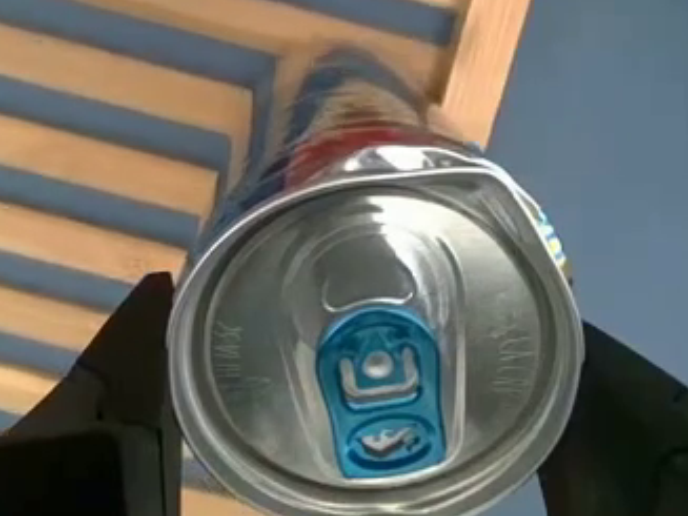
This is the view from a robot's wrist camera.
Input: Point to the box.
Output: Box not found.
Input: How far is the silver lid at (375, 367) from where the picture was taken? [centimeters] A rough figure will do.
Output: 8
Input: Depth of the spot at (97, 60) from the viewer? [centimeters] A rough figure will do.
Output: 20
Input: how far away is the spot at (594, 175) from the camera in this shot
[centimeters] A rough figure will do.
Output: 22
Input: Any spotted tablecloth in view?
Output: No.
